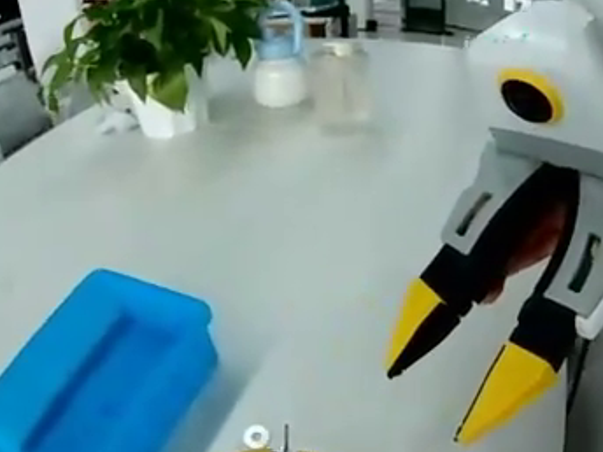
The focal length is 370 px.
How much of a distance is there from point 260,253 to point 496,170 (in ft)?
0.758

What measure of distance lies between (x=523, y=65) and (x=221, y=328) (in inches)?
10.24

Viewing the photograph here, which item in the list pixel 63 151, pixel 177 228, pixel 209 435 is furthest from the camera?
pixel 63 151

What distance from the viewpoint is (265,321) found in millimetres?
279

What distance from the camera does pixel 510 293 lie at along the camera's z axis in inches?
10.98

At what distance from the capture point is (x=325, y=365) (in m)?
0.243

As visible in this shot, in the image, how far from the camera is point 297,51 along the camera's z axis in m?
0.626

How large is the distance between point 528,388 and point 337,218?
0.283m

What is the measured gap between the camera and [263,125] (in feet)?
2.034

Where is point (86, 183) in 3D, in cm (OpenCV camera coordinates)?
(-34.6, -7.9, 52.9)

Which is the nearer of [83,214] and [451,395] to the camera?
[451,395]

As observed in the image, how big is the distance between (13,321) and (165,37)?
1.334ft

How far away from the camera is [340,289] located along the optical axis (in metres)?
0.300

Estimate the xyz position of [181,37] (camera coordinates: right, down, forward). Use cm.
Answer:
(-17.8, -29.5, 49.7)

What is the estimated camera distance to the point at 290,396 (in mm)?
224

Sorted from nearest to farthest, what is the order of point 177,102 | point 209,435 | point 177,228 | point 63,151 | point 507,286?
point 209,435, point 507,286, point 177,228, point 177,102, point 63,151

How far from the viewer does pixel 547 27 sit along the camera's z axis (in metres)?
0.099

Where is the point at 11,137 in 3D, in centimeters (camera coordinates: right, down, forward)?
(-173.7, -60.6, 170.2)

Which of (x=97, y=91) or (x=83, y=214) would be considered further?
(x=97, y=91)

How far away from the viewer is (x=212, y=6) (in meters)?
0.478

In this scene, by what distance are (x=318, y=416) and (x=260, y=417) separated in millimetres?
37

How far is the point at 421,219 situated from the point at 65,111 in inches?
94.43
